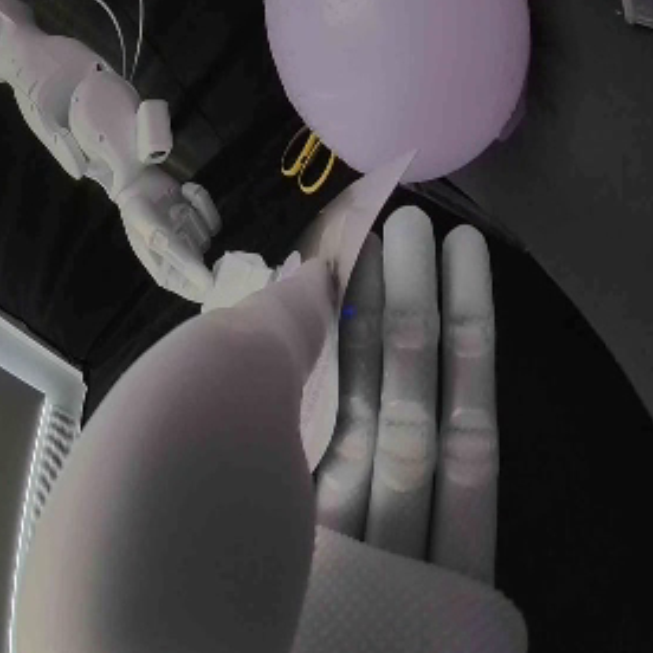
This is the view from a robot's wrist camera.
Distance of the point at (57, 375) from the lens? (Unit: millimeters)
1302 millimeters
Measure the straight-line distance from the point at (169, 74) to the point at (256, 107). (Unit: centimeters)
32.6 centimeters
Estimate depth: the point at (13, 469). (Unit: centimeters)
88.9 centimeters
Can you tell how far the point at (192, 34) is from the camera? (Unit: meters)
0.850 meters
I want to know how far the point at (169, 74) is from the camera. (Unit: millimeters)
897 millimeters
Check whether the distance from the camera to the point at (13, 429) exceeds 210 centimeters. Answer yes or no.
no
